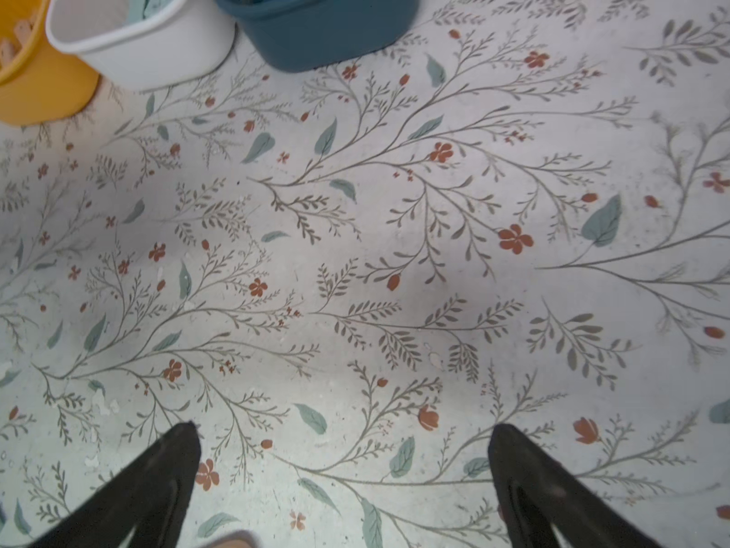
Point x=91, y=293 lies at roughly 10.4 in from the camera.
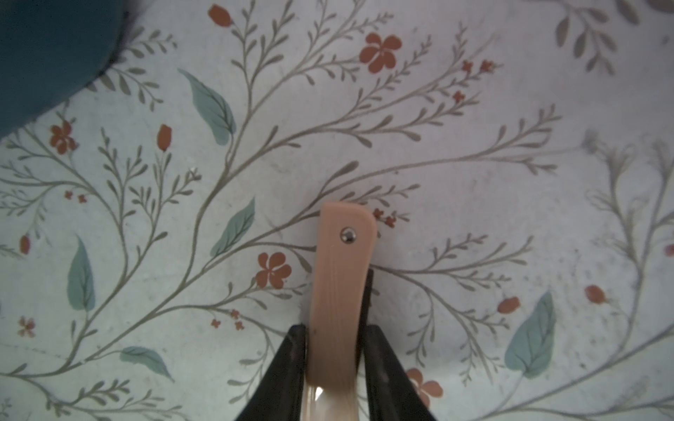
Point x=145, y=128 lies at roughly 4.0 in from the camera.
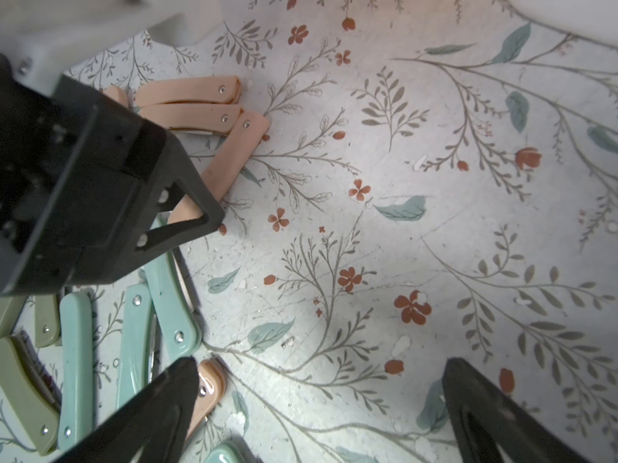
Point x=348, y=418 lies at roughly 5.4 in from the camera.
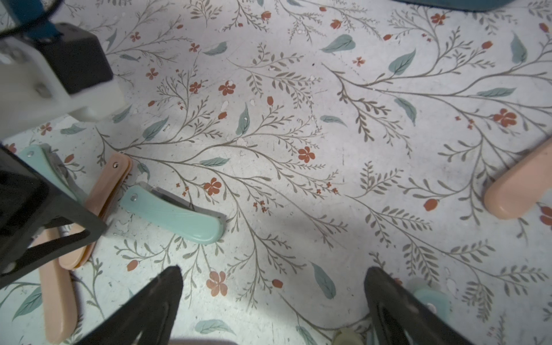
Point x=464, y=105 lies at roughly 6.6 in from the camera.
